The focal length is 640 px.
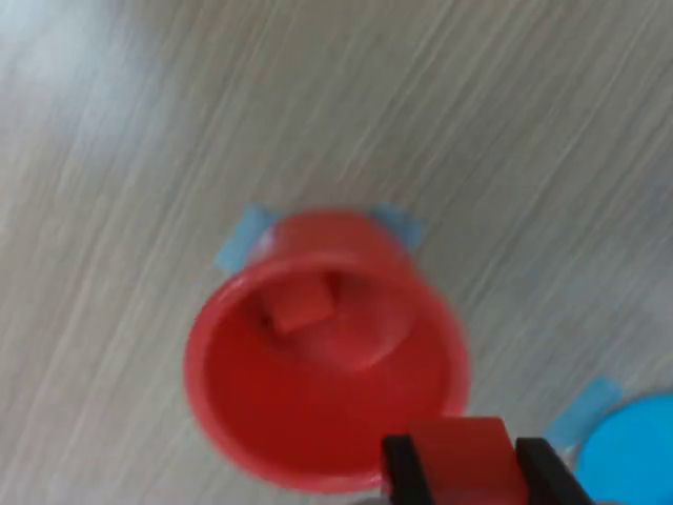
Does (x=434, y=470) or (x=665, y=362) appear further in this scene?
(x=665, y=362)

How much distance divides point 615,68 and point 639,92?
0.01 m

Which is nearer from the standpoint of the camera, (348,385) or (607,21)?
(607,21)

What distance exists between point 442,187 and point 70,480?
0.23 metres

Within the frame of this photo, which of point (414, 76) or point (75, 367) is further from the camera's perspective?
point (75, 367)

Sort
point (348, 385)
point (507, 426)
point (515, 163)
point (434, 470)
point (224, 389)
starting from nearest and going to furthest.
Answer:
1. point (434, 470)
2. point (224, 389)
3. point (515, 163)
4. point (348, 385)
5. point (507, 426)

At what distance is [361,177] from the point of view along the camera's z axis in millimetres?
264

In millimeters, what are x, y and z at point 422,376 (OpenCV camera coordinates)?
(34, 47, 250)

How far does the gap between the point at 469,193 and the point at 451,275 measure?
0.04 metres

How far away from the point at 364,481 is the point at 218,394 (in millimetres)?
61

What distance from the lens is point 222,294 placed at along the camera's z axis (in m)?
0.20

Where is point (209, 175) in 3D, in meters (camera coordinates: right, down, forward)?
(-0.052, -0.033, 0.264)

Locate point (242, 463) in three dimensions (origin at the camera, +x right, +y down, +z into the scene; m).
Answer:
(-0.033, 0.073, 0.226)

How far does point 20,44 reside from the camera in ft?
0.80

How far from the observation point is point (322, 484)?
0.23 meters

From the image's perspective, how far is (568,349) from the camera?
0.965ft

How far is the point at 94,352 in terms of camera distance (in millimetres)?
295

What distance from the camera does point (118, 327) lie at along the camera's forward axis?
0.953 ft

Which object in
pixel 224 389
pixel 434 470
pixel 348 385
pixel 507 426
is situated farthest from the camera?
pixel 507 426

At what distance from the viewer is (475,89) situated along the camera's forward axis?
0.823 ft

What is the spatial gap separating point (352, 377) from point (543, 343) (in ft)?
0.29

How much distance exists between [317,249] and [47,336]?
0.16 metres

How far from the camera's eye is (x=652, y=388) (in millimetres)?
302
